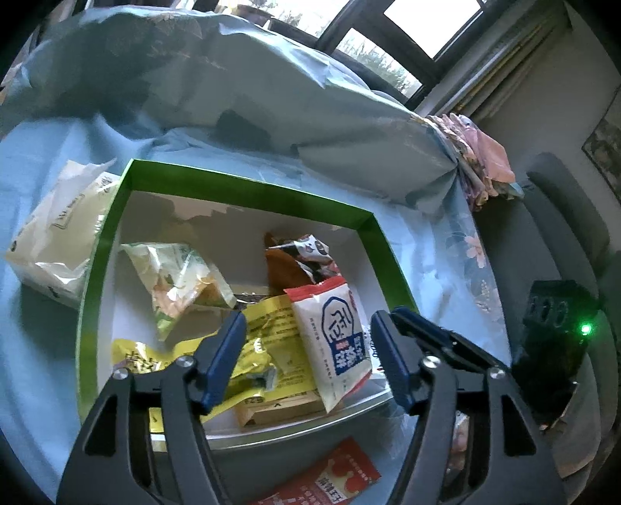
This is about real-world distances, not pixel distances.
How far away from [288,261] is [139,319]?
0.434 ft

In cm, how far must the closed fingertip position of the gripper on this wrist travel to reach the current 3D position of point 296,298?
2.2

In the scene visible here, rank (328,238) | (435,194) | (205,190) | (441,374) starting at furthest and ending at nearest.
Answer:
(435,194), (328,238), (205,190), (441,374)

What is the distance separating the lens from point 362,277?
0.287 meters

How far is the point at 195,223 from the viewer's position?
8.50 inches

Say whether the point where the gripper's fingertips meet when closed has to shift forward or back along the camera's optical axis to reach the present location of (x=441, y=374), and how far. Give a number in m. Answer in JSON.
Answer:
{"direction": "back", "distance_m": 0.065}

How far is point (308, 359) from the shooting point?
153 mm

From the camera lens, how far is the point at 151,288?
5.68 inches

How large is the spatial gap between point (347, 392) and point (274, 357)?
0.064 metres

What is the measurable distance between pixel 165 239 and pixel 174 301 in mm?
78

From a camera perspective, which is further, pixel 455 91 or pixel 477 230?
pixel 455 91

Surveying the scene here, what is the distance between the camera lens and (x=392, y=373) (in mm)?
83

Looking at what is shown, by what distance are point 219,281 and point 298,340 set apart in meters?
0.085

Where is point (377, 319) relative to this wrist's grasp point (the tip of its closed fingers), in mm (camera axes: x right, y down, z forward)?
(31, -4, -24)

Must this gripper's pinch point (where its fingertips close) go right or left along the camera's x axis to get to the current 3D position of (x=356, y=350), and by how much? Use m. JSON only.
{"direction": "right", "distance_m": 0.035}

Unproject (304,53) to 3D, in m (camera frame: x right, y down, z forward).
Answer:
(-0.016, -0.401, 0.349)

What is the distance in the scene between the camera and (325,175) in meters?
0.420

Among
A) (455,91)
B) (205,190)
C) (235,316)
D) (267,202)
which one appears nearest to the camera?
(235,316)

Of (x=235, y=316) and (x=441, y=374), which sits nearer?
(x=441, y=374)

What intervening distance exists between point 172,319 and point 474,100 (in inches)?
58.56

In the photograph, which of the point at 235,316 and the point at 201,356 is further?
the point at 235,316

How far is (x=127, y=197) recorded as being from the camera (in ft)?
0.497

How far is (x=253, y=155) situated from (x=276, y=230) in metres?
0.165

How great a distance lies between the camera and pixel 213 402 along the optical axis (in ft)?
0.215

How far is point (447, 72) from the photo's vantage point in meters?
0.925

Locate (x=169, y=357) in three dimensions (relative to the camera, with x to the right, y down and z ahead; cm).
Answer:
(-10.3, 7.4, 13.7)

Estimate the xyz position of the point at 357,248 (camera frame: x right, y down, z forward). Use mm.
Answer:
(57, -7, 299)
